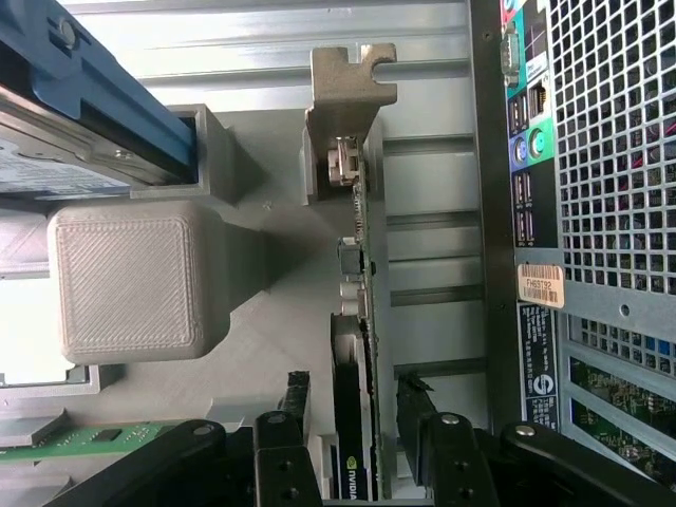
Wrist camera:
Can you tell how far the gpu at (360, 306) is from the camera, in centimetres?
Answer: Approximately 14.0 centimetres
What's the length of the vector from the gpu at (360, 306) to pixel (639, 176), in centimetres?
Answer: Approximately 9.4 centimetres
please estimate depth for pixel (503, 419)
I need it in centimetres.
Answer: Approximately 21.0 centimetres
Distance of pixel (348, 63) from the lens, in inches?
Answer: Approximately 3.6 inches
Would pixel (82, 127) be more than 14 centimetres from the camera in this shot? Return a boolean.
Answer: False
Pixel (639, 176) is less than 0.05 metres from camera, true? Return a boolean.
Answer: False
